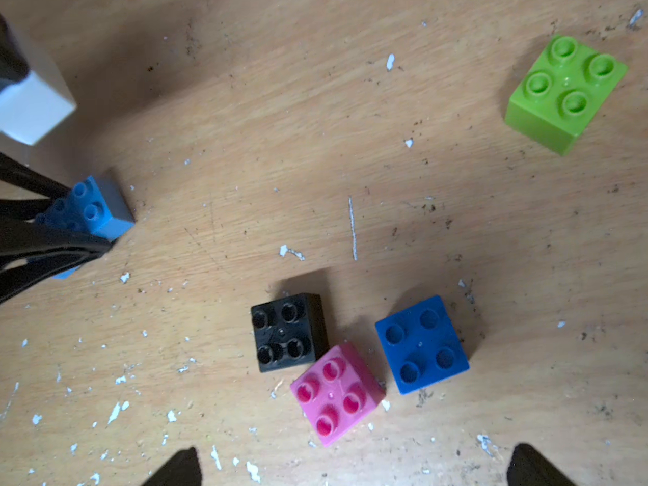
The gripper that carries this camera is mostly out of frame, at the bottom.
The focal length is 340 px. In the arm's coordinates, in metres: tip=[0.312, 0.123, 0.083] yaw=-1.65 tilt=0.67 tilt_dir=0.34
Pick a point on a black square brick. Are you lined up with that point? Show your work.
Black square brick: at (288, 333)
Going straight down, the gripper lands at: (393, 406)
Offset right in the picture: about -0.048 m
Offset up in the picture: about 0.032 m
Picture right, in the arm's axes = (cos(yaw), sin(yaw)) = (cos(-1.65), sin(-1.65)) = (-0.079, -0.997)
Picture up, in the arm's axes = (-sin(yaw), cos(yaw)) = (0.997, -0.079)
Move = offset right * picture right + offset up * picture up = -0.048 * (-0.079, -0.997) + 0.032 * (0.997, -0.079) = (0.036, 0.045) m
Goal = tip + move = (0.312, 0.123) + (0.036, 0.045) = (0.348, 0.168) m
Distance to move = sqrt(0.036^2 + 0.045^2) = 0.058 m
Lined up (within 0.02 m)? 0.058 >= 0.02, so no
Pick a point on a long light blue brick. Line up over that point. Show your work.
Long light blue brick: at (99, 208)
Going straight down, the gripper lands at: (393, 406)
Offset right in the picture: about -0.181 m
Offset up in the picture: about 0.102 m
Picture right, in the arm's axes = (cos(yaw), sin(yaw)) = (cos(-1.65), sin(-1.65)) = (-0.079, -0.997)
Picture up, in the arm's axes = (-sin(yaw), cos(yaw)) = (0.997, -0.079)
Move = offset right * picture right + offset up * picture up = -0.181 * (-0.079, -0.997) + 0.102 * (0.997, -0.079) = (0.116, 0.172) m
Goal = tip + move = (0.312, 0.123) + (0.116, 0.172) = (0.428, 0.295) m
Distance to move = sqrt(0.116^2 + 0.172^2) = 0.207 m
Lined up before moving (within 0.02 m)? 0.207 >= 0.02, so no
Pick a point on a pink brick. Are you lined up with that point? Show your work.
Pink brick: at (335, 394)
Going straight down, the gripper lands at: (393, 406)
Offset right in the picture: about -0.023 m
Offset up in the picture: about 0.007 m
Picture right, in the arm's axes = (cos(yaw), sin(yaw)) = (cos(-1.65), sin(-1.65)) = (-0.079, -0.997)
Picture up, in the arm's axes = (-sin(yaw), cos(yaw)) = (0.997, -0.079)
Move = offset right * picture right + offset up * picture up = -0.023 * (-0.079, -0.997) + 0.007 * (0.997, -0.079) = (0.009, 0.022) m
Goal = tip + move = (0.312, 0.123) + (0.009, 0.022) = (0.321, 0.145) m
Distance to move = sqrt(0.009^2 + 0.022^2) = 0.024 m
Lined up (within 0.02 m)? 0.024 >= 0.02, so no
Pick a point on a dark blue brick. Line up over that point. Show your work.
Dark blue brick: at (422, 345)
Going straight down, the gripper lands at: (393, 406)
Offset right in the picture: about 0.016 m
Offset up in the picture: about 0.028 m
Picture right, in the arm's axes = (cos(yaw), sin(yaw)) = (cos(-1.65), sin(-1.65)) = (-0.079, -0.997)
Picture up, in the arm's axes = (-sin(yaw), cos(yaw)) = (0.997, -0.079)
Move = offset right * picture right + offset up * picture up = 0.016 * (-0.079, -0.997) + 0.028 * (0.997, -0.079) = (0.027, -0.018) m
Goal = tip + move = (0.312, 0.123) + (0.027, -0.018) = (0.339, 0.105) m
Distance to move = sqrt(0.027^2 + (-0.018)^2) = 0.032 m
Lined up before moving (within 0.02 m)? 0.032 >= 0.02, so no
